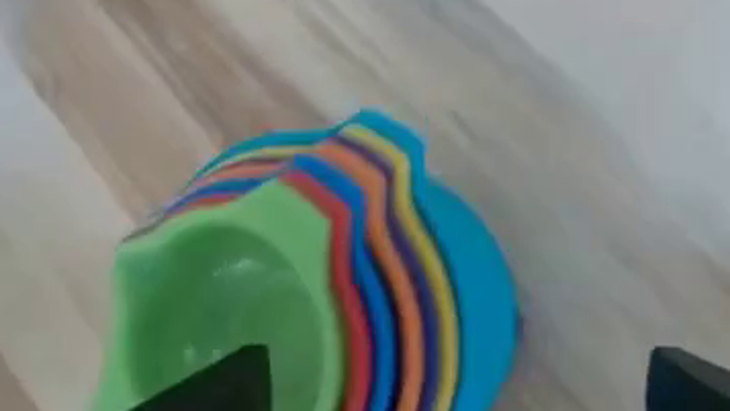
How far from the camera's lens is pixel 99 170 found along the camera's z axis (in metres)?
0.247

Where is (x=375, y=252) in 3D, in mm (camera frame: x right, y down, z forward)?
(2, 9, 117)

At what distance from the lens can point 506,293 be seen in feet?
0.515

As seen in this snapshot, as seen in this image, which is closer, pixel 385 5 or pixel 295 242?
pixel 295 242

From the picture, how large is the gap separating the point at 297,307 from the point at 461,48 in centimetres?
8.9

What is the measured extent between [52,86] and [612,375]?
0.224m

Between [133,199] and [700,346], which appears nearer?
[700,346]

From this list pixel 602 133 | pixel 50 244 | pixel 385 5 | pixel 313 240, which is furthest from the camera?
pixel 50 244

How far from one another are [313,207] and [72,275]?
0.556ft

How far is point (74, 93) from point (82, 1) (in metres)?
0.033

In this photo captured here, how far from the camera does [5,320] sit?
27.0 centimetres

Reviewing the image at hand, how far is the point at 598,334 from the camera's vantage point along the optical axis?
16.2 cm

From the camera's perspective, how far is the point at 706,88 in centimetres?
15.3

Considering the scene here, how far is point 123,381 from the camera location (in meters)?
0.136

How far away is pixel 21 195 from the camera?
26.8 cm

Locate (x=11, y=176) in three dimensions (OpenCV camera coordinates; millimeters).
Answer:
(-140, -11, 270)

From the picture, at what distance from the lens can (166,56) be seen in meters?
0.233

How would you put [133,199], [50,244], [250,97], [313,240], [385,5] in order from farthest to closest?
[50,244], [133,199], [250,97], [385,5], [313,240]

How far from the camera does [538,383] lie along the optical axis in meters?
0.168

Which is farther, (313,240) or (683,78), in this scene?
(683,78)

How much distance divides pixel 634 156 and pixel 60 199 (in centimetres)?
20.5

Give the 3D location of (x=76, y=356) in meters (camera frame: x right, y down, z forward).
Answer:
(-0.108, 0.057, 0.250)

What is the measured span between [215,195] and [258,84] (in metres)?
0.091
